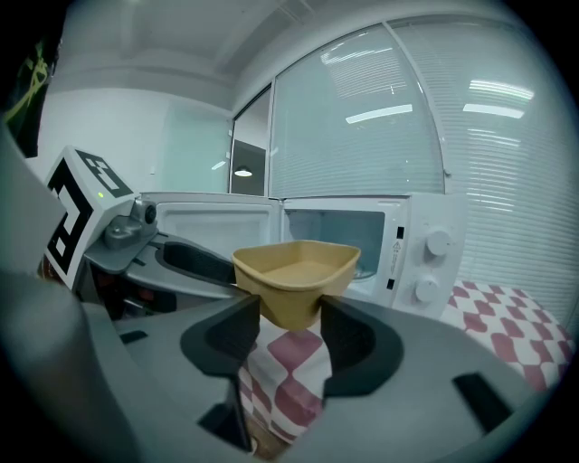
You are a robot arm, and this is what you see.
The real-world distance between point [177, 210] and the container at [294, 270] is approximately 26 centimeters.
Comparing how far point [177, 210] and point [407, 269] are from the camera, the farther is point [177, 210].
The container at [294, 270] appears at a camera distance of 17 centimeters.
